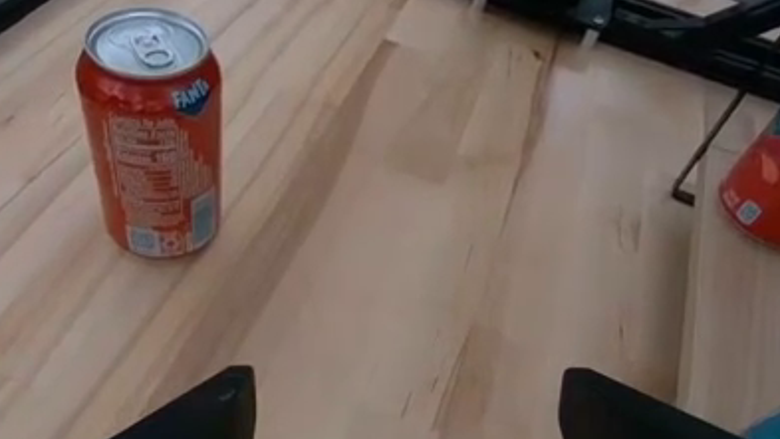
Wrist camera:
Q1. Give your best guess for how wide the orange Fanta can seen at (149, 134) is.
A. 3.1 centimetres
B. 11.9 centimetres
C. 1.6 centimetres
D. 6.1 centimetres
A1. D

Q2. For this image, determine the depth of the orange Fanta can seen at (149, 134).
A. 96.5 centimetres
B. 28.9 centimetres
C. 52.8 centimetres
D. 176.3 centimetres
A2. B

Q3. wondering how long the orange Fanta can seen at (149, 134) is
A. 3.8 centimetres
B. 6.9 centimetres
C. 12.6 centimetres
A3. C

